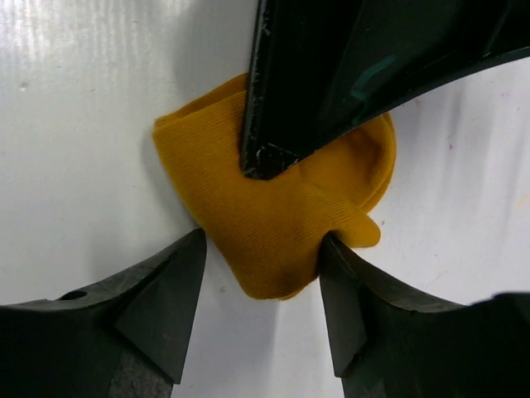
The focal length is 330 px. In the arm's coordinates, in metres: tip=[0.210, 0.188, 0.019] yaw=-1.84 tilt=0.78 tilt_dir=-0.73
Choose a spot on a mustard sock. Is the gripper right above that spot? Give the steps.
Mustard sock: pixel (267, 225)
Going straight down, the gripper lands at: (260, 237)
Offset right in the picture ≈ -0.002 m
Offset up in the picture ≈ 0.011 m
Picture right, in the arm's axes = (cos(yaw), sin(yaw)) = (cos(-1.84), sin(-1.84)) = (-0.266, -0.964)
Picture up, in the arm's axes = (-sin(yaw), cos(yaw)) = (0.964, -0.266)
Move = offset right × picture right + offset up × picture up = -0.002 × (-0.266, -0.964) + 0.011 × (0.964, -0.266) = (0.011, -0.001) m
New position = tip + move = (0.210, 0.188) + (0.011, -0.001) = (0.221, 0.187) m
Length of the move = √(0.011² + (-0.001)²) = 0.011 m
Lined up (within 0.02 m)? 0.011 < 0.02, so yes
